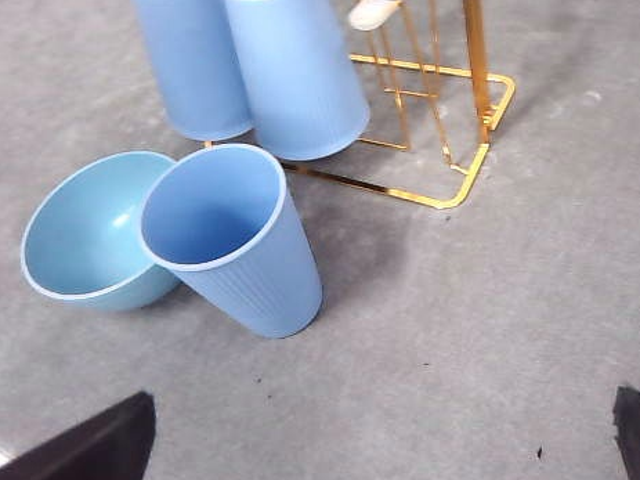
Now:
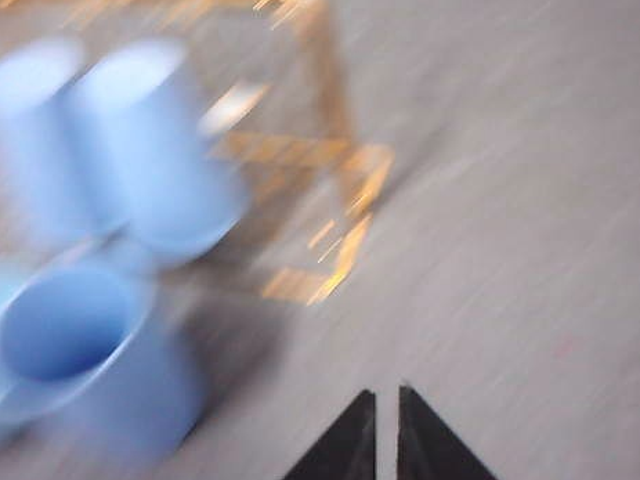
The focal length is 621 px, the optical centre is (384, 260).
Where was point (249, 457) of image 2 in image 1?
[361, 352]
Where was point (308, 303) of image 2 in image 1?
[431, 215]
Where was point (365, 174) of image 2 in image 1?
[493, 95]
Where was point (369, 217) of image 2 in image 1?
[496, 139]
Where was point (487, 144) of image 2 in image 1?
[629, 73]
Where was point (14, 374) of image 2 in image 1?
[166, 243]
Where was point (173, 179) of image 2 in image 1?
[315, 78]
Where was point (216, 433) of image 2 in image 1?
[331, 326]
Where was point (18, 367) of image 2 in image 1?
[169, 238]
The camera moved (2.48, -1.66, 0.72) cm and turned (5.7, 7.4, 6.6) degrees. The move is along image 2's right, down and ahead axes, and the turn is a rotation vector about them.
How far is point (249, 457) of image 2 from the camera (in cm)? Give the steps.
Match in image 1: (361, 352)
Lens distortion: small
Without the rotation = (361, 352) rotated by (-5.7, -7.4, -6.6) degrees = (293, 425)
Disparity in x = 293 − 249 = 44 px
Pixels from centre = 293 − 384 = -91 px
Depth = (focal length × move right − pixels from centre × move ahead) / disparity = (621 × 2.48 − (-91) × 0.72) / 44 = (1540.08 − (-65.52)) / 44 = 1605.6 / 44 = 36.5 cm
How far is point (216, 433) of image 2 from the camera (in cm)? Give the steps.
Match in image 1: (331, 326)
Lens distortion: small
Without the rotation = (331, 326) rotated by (-5.7, -7.4, -6.6) degrees = (259, 402)
Disparity in x = 259 − 216 = 43 px
Pixels from centre = 259 − 384 = -125 px
Depth = (focal length × move right − pixels from centre × move ahead) / disparity = (621 × 2.48 − (-125) × 0.72) / 43 = (1540.08 − (-90)) / 43 = 1630.08 / 43 = 37.9 cm
